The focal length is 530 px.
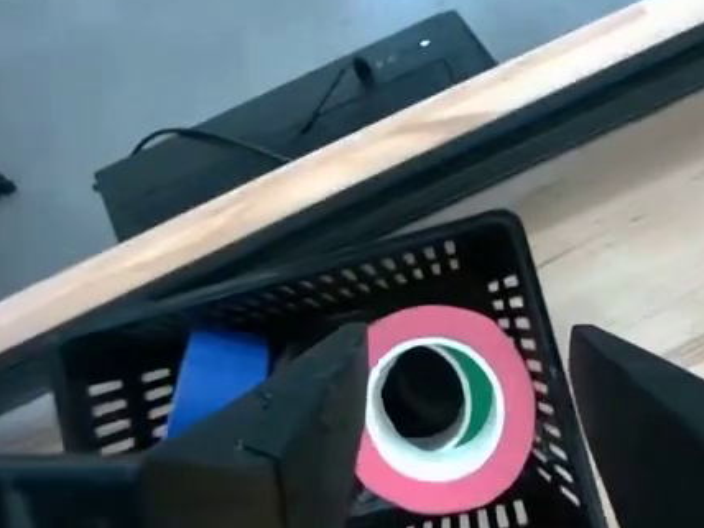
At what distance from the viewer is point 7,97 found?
4.187 ft

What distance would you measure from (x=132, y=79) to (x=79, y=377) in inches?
46.25

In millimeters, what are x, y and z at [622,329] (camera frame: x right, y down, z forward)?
(104, 25, 194)

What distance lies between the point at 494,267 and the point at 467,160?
0.157ft

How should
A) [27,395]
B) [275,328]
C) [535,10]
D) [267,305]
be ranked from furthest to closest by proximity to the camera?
[535,10], [27,395], [275,328], [267,305]

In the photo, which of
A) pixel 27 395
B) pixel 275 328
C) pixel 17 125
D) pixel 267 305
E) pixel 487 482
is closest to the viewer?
pixel 487 482

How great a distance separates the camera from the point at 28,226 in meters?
1.229

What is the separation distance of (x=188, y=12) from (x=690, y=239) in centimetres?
124.1

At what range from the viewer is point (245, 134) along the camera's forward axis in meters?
0.610

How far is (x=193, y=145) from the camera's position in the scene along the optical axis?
2.073ft

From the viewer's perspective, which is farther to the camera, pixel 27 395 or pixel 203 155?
pixel 203 155

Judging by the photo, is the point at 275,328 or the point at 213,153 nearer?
the point at 275,328

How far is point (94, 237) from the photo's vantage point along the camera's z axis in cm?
119.4

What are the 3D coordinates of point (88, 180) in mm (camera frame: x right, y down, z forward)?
(-556, -179, 1211)

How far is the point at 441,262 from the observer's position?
17.5cm

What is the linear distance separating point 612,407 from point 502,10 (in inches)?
45.03

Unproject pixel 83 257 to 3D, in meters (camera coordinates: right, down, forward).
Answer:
(-0.555, -0.014, 1.189)

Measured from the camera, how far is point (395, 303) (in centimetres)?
20.4

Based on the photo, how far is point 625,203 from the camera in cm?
19.7

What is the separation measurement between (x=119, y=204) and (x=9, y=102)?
0.865 m

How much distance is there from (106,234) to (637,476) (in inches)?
49.14

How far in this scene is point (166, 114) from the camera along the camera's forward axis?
3.899ft

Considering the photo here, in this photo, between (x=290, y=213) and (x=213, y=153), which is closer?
(x=290, y=213)
